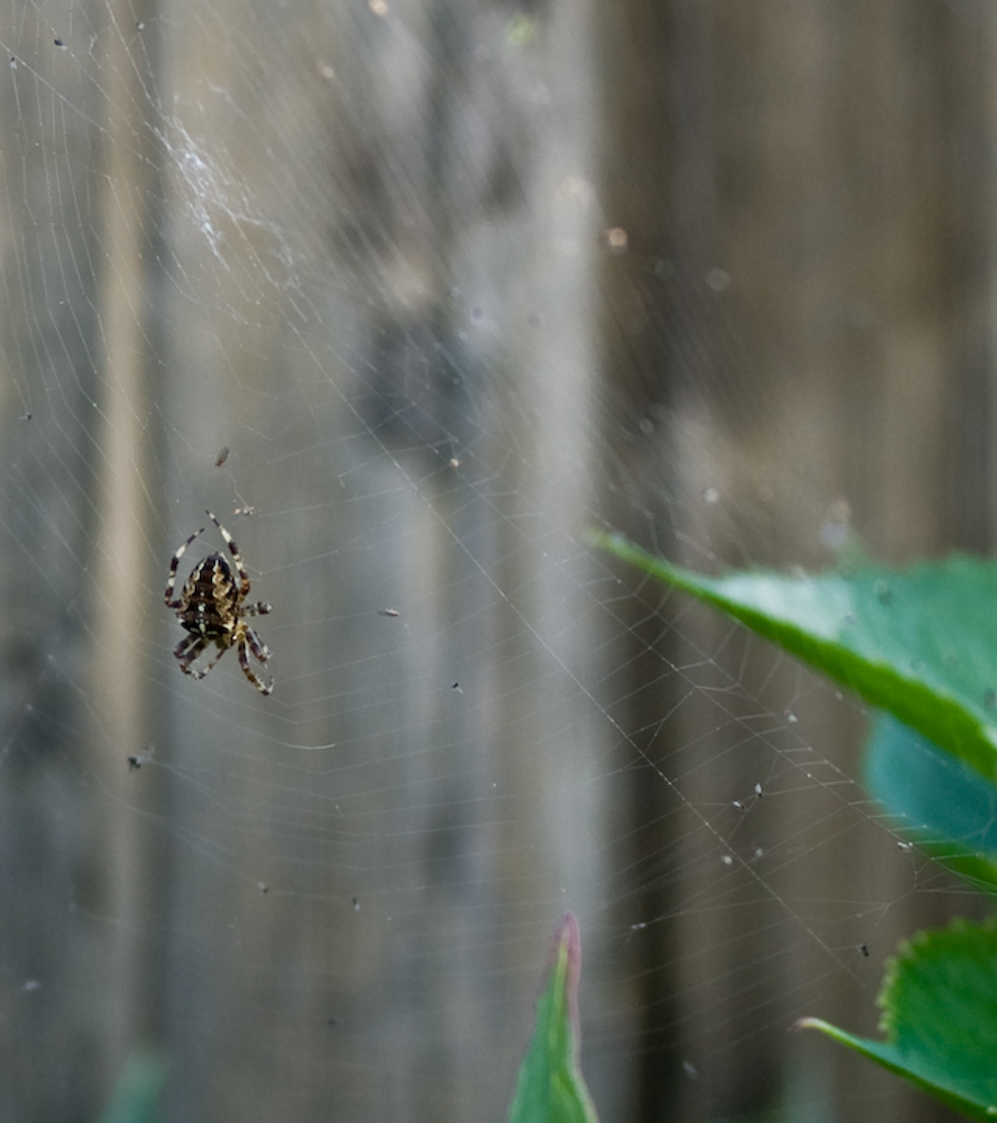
Prompt: Using depth, how far is point 818,298 from the spider seen at 217,610, in millimeters?
Response: 91 millimetres.

Prompt: How far does point 464,435 sit from point 436,375, in millimeters?
Response: 8 millimetres.

Prompt: What's the depth to the spider seen at 217,610, in millimeters?
Response: 202 millimetres.

Prompt: If I'm looking through this camera, how far away is point 464,435, in millimeters?
Response: 195 millimetres.

Prompt: Compute the depth of point 436,375 in camera coordinates. Report lengths in millimeters.
Response: 194 millimetres.

Prompt: Tell me the distance from the viewpoint to point 818,298. Report lengths in millimeters.
Response: 208 millimetres.

Prompt: Find the distance between point 344,119 and the camera. Report lengths in millimeters.
Response: 191 millimetres.

